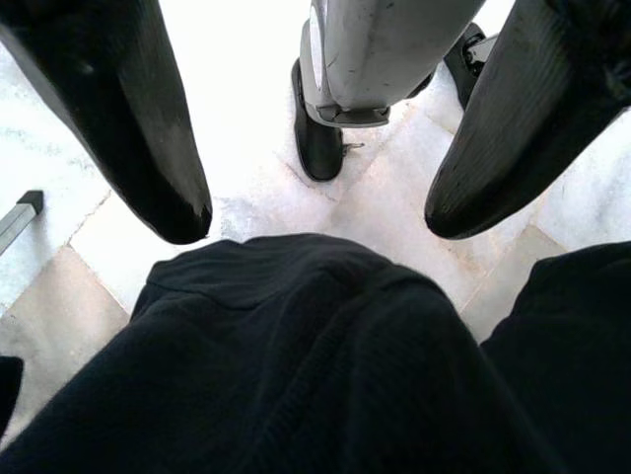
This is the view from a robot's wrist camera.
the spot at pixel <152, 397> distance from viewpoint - 8.3 cm.
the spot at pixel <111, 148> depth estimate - 6.4 cm.
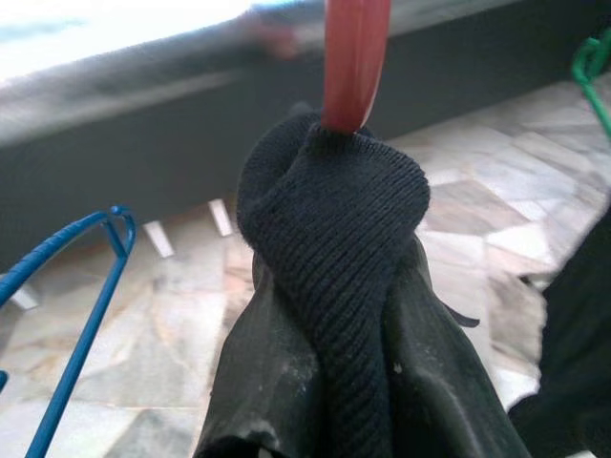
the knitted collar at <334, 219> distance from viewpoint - 6.3 cm.
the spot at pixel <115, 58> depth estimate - 78.5 cm.
